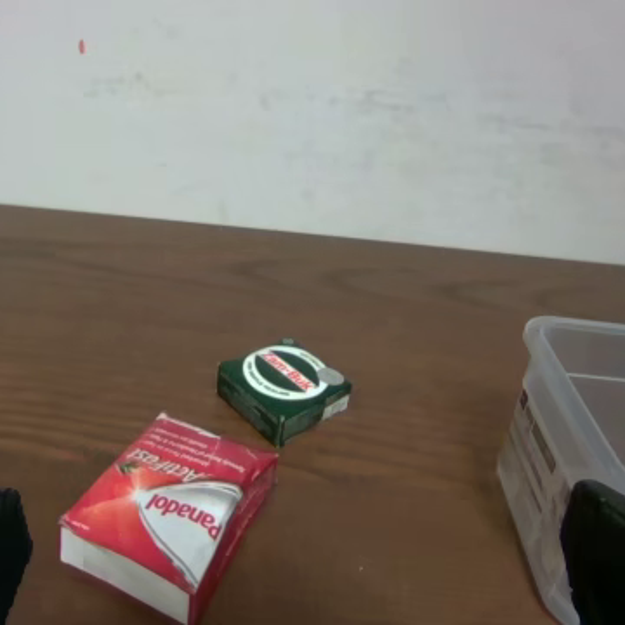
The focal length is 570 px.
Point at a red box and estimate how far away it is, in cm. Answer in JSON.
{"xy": [157, 523], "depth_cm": 24.6}
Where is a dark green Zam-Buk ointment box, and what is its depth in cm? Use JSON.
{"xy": [283, 389], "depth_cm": 34.7}
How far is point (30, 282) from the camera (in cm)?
48.3
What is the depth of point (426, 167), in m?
0.579
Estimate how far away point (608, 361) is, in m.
0.314
